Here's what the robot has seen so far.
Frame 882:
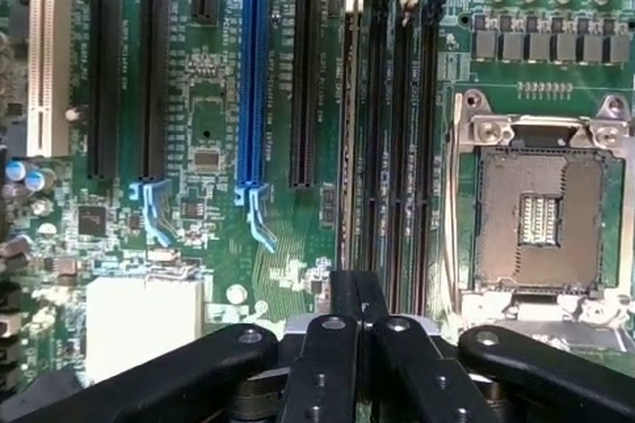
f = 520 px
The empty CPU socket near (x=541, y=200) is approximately 4.9 cm in width.
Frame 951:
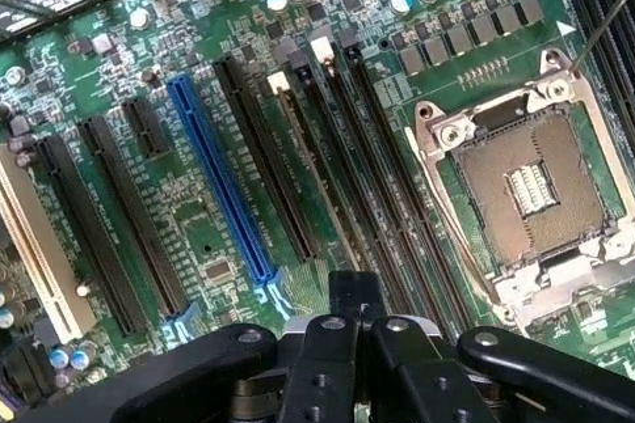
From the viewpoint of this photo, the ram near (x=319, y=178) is 21.5 cm away.
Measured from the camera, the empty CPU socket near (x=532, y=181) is 21.5 cm away.
